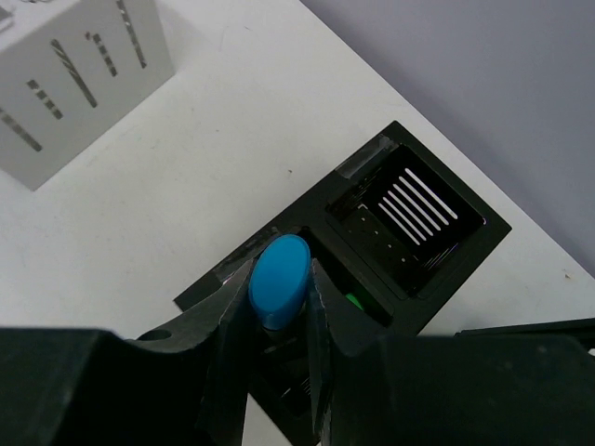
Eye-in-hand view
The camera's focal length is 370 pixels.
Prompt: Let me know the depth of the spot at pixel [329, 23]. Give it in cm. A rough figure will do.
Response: about 46cm

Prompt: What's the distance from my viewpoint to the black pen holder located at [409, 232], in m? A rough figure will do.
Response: about 0.31m

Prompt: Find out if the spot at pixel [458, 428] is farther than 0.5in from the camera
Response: yes

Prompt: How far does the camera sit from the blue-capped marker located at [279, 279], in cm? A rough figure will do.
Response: about 11cm

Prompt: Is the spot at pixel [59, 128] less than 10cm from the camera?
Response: no

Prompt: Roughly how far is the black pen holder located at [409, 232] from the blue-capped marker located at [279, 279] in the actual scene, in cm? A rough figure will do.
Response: about 22cm

